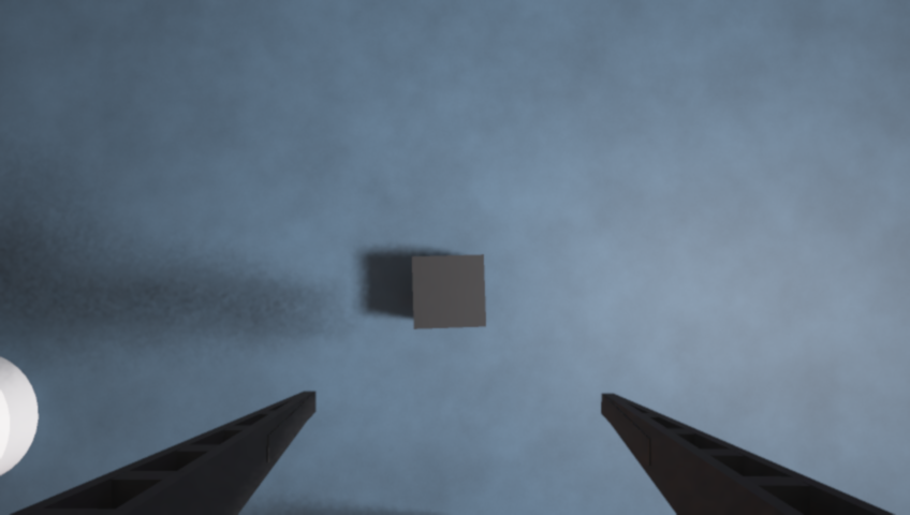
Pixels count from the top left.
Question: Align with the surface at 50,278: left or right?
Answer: left

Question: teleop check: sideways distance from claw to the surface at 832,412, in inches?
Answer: right by 10.5 inches

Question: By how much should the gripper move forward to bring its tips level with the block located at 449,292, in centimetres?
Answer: around 9.6 centimetres

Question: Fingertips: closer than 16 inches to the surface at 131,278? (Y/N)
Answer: Y

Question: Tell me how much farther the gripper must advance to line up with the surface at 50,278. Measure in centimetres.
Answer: around 13.2 centimetres

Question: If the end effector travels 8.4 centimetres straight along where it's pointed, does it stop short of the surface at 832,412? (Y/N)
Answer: Y

